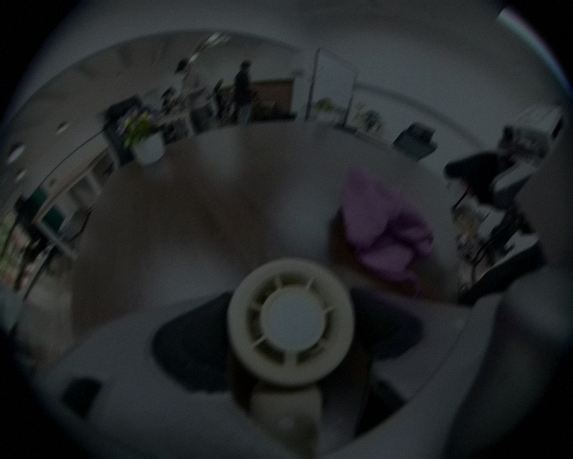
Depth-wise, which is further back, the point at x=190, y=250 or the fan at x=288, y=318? the point at x=190, y=250
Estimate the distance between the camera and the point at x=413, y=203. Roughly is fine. 11 cm
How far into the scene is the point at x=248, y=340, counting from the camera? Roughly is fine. 7 cm
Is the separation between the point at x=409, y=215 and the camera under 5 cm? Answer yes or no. no
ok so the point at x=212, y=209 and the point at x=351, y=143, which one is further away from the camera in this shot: the point at x=351, y=143
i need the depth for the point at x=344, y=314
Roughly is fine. 7 cm
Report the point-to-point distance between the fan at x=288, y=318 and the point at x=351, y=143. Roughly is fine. 58 cm
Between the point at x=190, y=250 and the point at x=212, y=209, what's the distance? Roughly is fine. 6 cm
